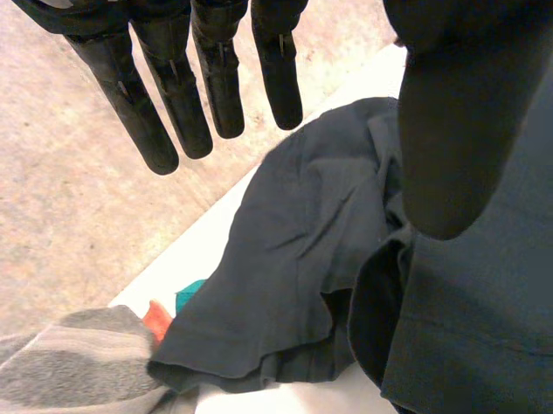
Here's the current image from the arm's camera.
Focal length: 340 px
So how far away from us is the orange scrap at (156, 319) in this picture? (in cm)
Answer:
Around 37.8 centimetres
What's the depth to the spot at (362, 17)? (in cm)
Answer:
Around 87.5 centimetres
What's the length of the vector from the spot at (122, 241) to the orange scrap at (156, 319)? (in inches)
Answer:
Around 12.4 inches
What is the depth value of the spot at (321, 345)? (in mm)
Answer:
Around 258 millimetres
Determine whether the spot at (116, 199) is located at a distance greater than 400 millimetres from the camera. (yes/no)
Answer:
Yes
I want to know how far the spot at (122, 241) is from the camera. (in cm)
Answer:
Around 64.5 centimetres
